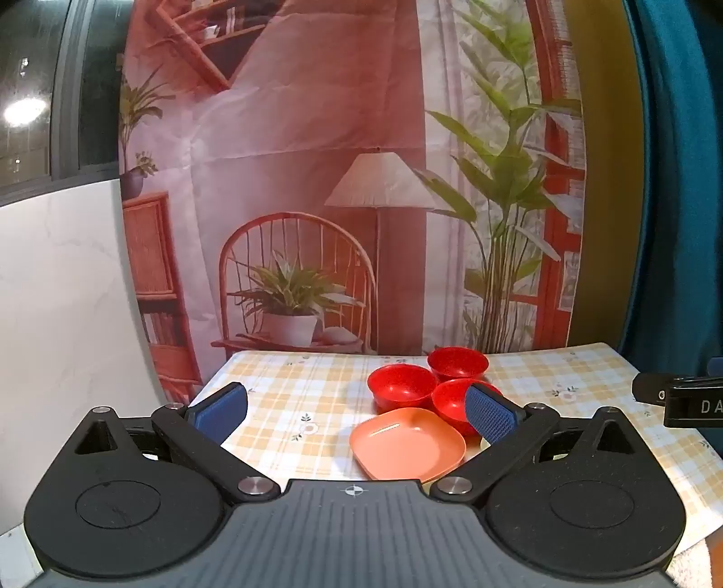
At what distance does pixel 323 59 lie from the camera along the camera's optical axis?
0.626 metres

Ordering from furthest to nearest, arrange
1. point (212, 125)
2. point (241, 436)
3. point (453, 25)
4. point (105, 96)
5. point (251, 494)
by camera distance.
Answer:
point (105, 96) → point (212, 125) → point (453, 25) → point (241, 436) → point (251, 494)

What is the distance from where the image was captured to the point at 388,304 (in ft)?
2.689

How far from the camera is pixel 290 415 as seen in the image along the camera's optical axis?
1.853ft

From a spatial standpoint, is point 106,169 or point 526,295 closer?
point 526,295

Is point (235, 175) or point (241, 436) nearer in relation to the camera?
point (241, 436)

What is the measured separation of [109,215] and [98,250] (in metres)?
0.125

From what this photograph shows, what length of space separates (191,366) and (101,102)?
1069 millimetres

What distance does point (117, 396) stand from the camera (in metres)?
0.982

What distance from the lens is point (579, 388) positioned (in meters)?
0.560

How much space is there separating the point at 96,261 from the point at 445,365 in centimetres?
109.4

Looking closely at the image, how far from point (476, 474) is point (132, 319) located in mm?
1267

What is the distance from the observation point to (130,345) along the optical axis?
102.7 cm

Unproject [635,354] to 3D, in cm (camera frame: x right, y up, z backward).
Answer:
(72.3, -12.7, -63.6)

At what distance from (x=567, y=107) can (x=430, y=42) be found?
356 millimetres

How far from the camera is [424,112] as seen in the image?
645mm

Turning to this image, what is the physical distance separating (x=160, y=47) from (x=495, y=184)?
0.998 metres

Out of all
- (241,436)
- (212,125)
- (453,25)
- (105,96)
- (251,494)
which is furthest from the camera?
(105,96)

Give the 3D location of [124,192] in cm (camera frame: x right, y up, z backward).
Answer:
(-68.2, 33.7, -79.2)

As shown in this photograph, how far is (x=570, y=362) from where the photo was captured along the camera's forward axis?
660 mm

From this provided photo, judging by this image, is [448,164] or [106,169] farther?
[106,169]

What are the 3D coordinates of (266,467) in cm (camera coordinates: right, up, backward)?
(-12.9, -23.8, -44.5)

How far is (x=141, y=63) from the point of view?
0.651m
